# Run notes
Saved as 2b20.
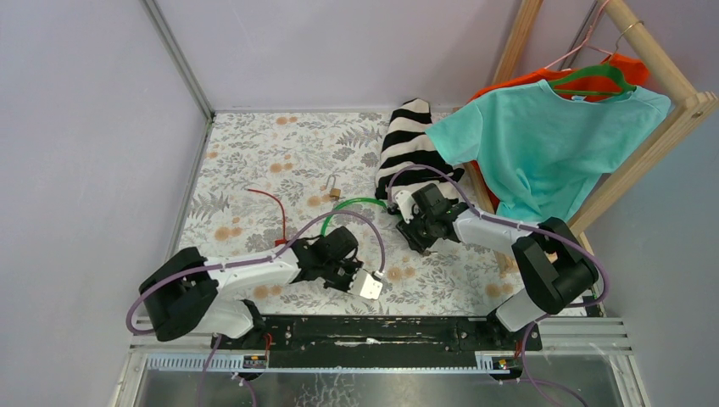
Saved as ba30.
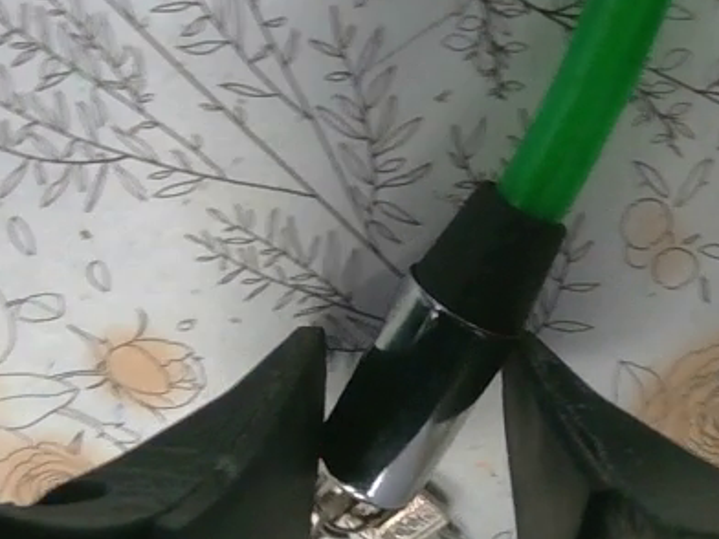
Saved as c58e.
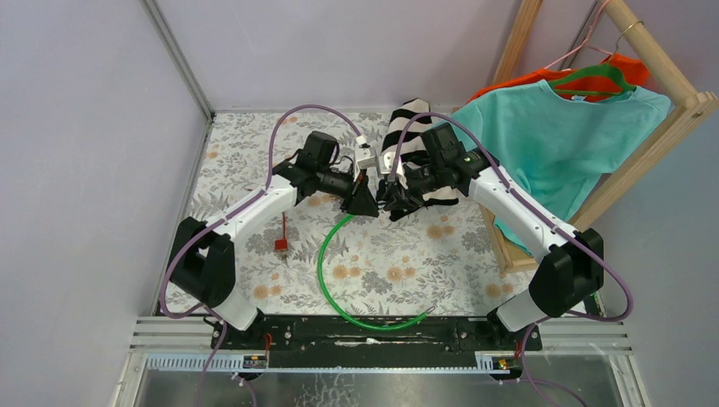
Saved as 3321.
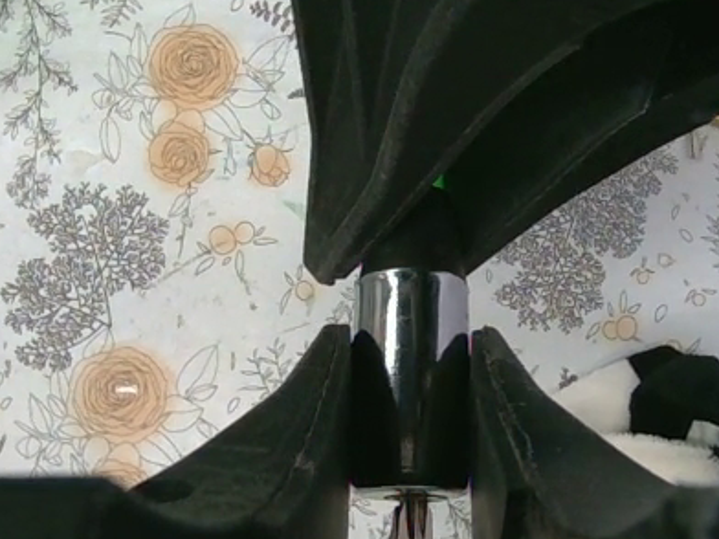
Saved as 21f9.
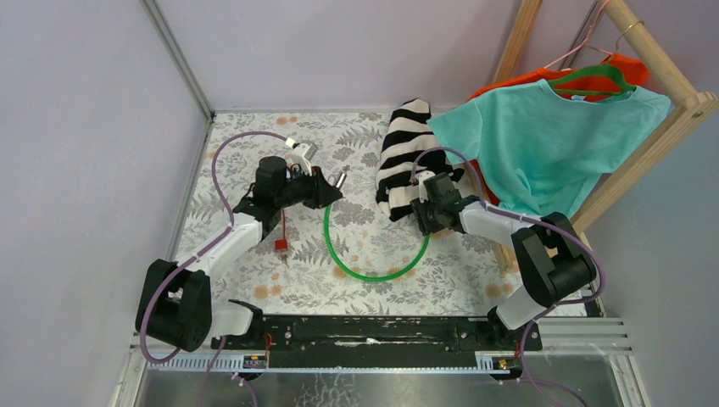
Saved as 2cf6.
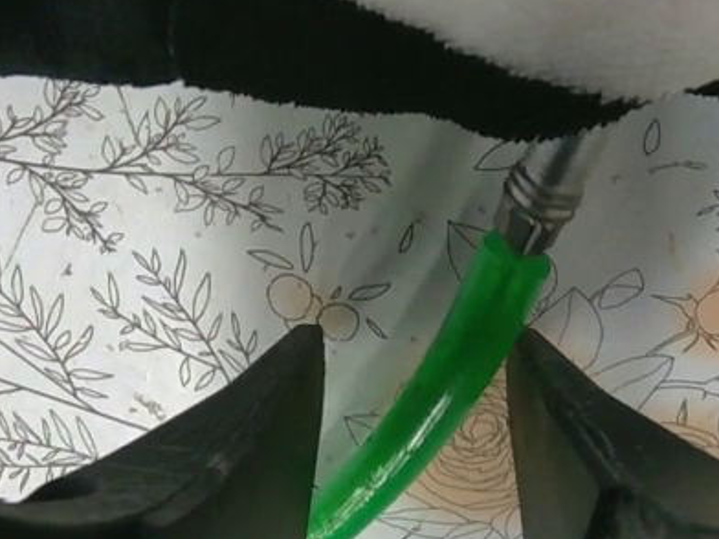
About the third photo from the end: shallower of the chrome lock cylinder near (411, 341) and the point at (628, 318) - the chrome lock cylinder near (411, 341)
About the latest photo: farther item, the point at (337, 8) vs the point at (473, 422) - the point at (473, 422)
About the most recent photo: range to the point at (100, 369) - 0.164 metres
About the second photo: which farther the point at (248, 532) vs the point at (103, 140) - the point at (103, 140)
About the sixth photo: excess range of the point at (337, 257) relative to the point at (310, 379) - 0.021 metres
